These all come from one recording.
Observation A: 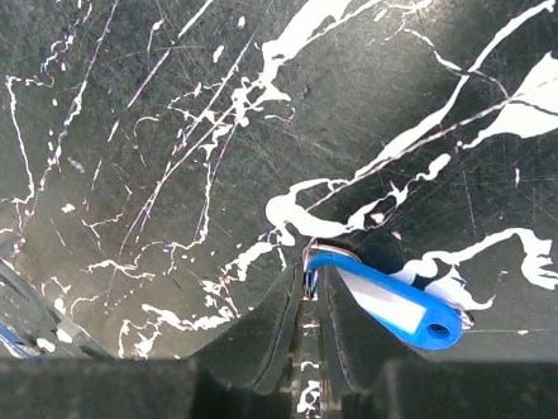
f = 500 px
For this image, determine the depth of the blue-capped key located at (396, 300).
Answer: 14.2 cm
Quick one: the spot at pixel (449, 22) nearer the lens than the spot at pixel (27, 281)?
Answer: yes
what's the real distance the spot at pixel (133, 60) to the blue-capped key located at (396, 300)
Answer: 10.2 cm
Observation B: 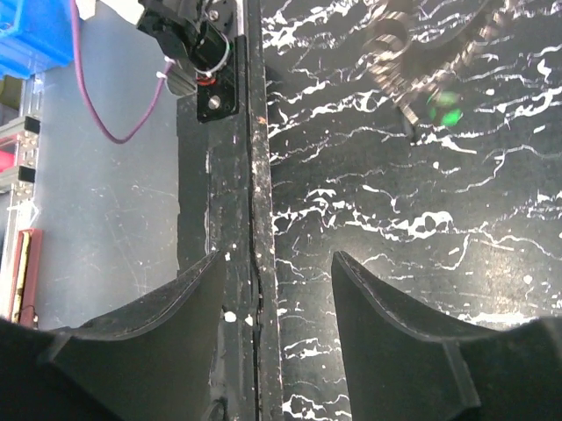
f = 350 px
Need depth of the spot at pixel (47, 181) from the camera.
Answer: 67.1 cm
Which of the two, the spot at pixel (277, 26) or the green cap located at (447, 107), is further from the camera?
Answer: the spot at pixel (277, 26)
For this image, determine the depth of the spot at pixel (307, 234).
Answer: 41.1 cm
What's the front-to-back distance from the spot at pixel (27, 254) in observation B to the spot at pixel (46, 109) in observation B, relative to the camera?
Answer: 11.2 cm
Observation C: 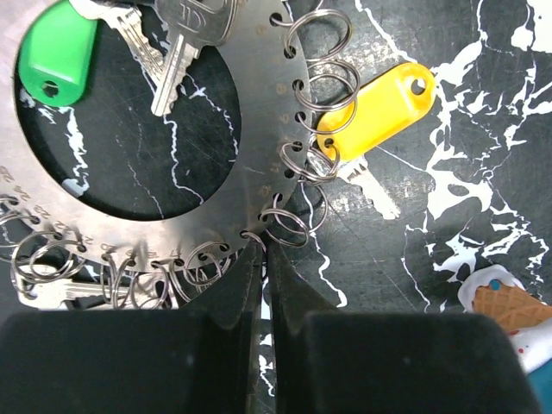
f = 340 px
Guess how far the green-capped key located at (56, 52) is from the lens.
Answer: 12.0 cm
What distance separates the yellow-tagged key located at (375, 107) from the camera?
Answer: 12.6 cm
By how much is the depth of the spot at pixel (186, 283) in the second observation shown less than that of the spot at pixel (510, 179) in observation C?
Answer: 3.7 cm
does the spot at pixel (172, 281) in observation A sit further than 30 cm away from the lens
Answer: no
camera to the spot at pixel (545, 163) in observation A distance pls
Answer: 10.3 cm
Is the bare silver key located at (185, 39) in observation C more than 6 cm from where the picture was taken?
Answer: yes
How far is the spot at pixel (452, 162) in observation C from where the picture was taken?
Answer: 13.8 cm
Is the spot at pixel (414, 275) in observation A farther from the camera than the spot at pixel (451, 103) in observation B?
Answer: no
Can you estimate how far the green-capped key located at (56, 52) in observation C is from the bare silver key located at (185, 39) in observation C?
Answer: 4.7 cm
